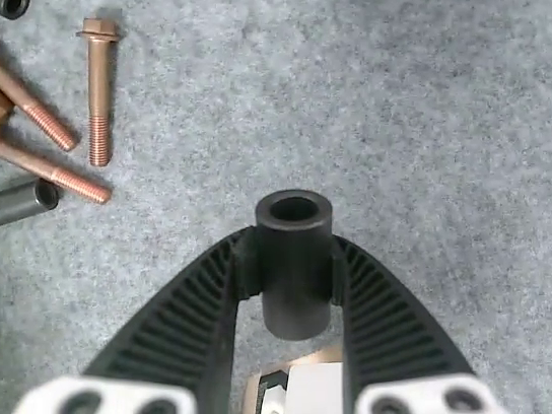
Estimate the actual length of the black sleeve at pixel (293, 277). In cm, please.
approx. 4.3 cm

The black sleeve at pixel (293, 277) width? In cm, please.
approx. 2.6 cm

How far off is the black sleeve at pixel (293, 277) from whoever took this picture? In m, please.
approx. 0.119 m

